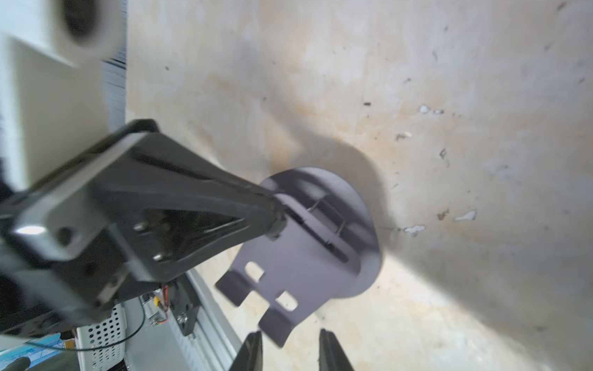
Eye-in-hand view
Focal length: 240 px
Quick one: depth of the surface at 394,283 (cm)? It's 12cm away.
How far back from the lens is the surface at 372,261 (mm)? 126mm.
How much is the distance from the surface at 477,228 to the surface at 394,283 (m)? Approximately 0.05m.
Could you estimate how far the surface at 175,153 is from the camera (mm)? Its depth is about 109mm.
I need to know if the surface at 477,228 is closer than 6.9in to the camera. yes
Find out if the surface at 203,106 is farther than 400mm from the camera no
